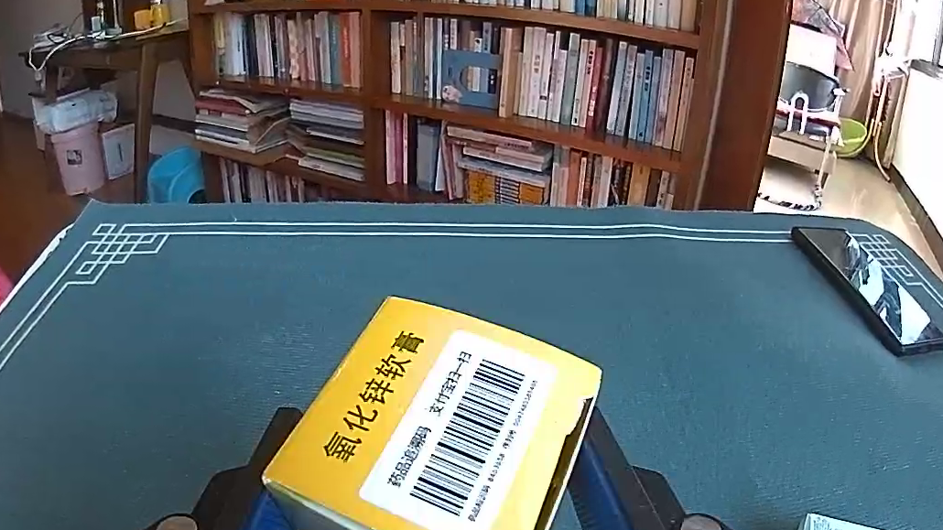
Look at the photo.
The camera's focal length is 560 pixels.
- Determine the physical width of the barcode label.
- Approximately 2.0 centimeters
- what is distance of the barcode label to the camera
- Approximately 8.5 centimeters
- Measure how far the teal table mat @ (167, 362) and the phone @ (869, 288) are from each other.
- Approximately 49.3 centimeters
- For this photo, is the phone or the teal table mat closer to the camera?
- The teal table mat
